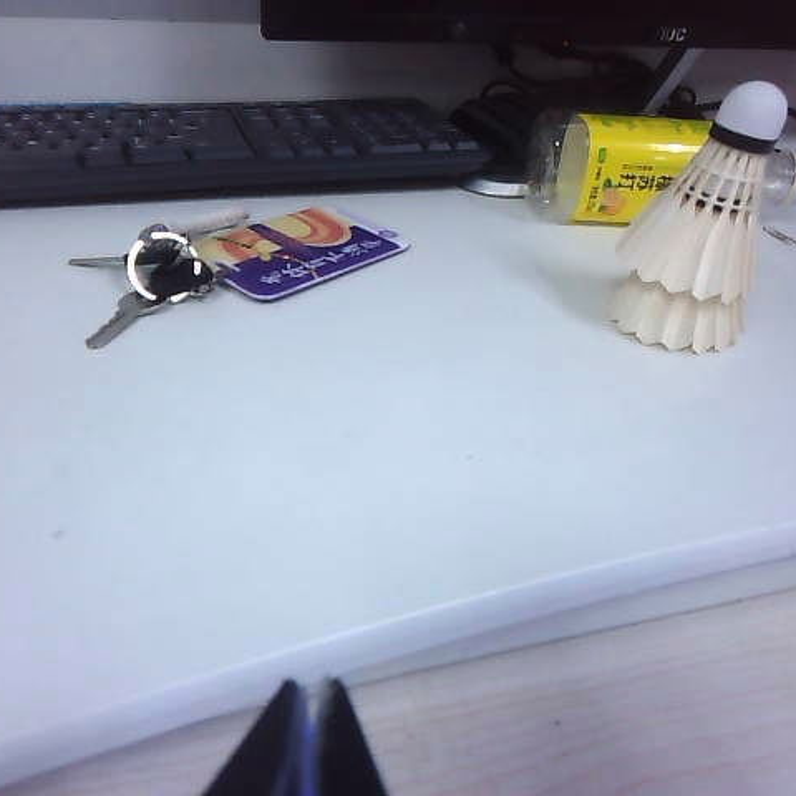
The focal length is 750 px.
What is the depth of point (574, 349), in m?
0.346
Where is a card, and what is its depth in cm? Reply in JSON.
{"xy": [274, 257], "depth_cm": 38.6}
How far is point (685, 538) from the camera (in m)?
0.252
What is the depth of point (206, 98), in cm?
55.6
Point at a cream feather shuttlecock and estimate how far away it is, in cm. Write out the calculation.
Location: (687, 247)
Edge pixels: (669, 346), (713, 123)
Apparent span = √((713 - 669)² + (346 - 123)²) = 227 px
Physical span ≈ 9.6 cm
Depth = focal length · physical span / apparent span = 750 · 9.6 / 227 = 31.7 cm
